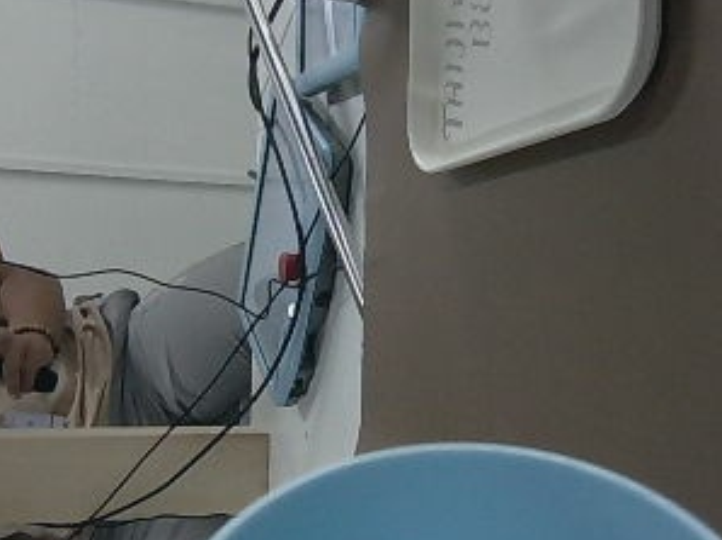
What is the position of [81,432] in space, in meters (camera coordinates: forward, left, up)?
(1.270, 0.315, -0.183)

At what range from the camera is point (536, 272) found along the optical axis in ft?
1.629

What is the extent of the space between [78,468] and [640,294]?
92.4 centimetres

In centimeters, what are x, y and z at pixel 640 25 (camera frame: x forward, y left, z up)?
(40.4, -10.0, 8.7)

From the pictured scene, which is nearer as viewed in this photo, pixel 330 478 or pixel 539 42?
pixel 330 478

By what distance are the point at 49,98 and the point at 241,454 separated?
148.2cm

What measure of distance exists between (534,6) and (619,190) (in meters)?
0.113

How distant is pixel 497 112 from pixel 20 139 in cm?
211.5

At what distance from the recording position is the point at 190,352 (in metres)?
1.526

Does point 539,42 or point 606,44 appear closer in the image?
point 606,44

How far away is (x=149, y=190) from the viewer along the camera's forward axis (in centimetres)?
257.5

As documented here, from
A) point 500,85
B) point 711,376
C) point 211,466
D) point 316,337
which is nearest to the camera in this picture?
point 711,376

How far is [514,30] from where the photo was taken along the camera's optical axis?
0.522m

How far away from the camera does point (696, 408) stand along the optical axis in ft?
1.264

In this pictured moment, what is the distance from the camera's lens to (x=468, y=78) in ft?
1.852

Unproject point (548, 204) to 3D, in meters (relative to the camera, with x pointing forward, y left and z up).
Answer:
(0.487, -0.081, 0.028)

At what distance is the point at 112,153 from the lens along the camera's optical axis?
8.363ft

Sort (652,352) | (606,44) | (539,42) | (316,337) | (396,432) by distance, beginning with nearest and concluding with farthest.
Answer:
1. (652,352)
2. (606,44)
3. (539,42)
4. (396,432)
5. (316,337)

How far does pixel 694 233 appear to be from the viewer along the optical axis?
15.40 inches

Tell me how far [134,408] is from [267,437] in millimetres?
408

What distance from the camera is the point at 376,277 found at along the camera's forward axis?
2.237ft

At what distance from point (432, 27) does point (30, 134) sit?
2.039 m

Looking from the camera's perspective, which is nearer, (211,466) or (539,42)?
(539,42)
